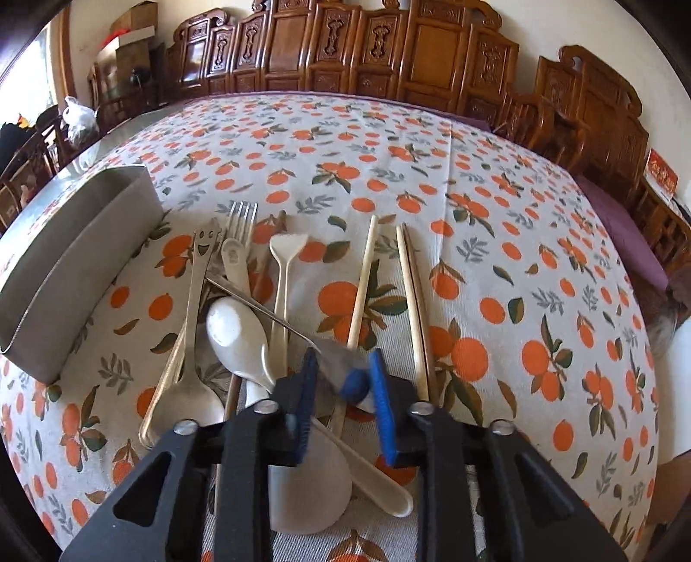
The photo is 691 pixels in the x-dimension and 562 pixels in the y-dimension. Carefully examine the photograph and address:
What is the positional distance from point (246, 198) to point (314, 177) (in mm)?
70

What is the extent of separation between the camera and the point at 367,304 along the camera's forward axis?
0.160 metres

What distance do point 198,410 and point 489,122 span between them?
4.149 ft

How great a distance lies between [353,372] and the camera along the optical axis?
0.401 ft

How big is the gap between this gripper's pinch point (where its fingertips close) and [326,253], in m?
0.085

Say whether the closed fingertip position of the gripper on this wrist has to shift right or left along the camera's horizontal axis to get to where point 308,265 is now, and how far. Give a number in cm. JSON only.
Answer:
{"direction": "left", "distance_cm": 2.5}

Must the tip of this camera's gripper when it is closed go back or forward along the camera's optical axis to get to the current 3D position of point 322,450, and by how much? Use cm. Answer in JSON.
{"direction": "back", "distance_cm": 3.0}

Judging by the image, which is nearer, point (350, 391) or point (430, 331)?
point (350, 391)

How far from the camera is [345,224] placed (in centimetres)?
20.3

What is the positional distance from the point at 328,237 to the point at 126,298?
0.539 ft

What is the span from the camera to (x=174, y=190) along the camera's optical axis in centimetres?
23.6

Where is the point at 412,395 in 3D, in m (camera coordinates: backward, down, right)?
(-0.089, 0.037, 0.025)

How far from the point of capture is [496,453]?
55 mm

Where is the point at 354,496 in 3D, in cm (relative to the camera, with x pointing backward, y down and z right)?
(-9.6, 9.4, 0.5)

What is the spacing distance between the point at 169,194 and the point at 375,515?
325mm

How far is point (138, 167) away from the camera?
0.174 meters

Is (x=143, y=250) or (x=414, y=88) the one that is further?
(x=414, y=88)

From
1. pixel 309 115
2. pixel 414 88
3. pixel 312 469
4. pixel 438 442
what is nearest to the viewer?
pixel 438 442

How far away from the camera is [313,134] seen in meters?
0.324

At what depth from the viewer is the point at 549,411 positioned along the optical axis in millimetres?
117

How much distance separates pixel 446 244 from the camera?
0.197 meters

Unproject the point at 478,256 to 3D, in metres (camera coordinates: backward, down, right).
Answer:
(-0.192, -0.028, 0.107)

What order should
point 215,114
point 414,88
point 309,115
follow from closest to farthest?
1. point 309,115
2. point 215,114
3. point 414,88

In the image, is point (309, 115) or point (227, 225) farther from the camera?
point (309, 115)

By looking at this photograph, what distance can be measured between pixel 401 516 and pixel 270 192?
259 millimetres

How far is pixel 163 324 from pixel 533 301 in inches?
10.41

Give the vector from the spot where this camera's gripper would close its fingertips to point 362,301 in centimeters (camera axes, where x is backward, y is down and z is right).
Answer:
(-2.9, -3.1, 1.0)
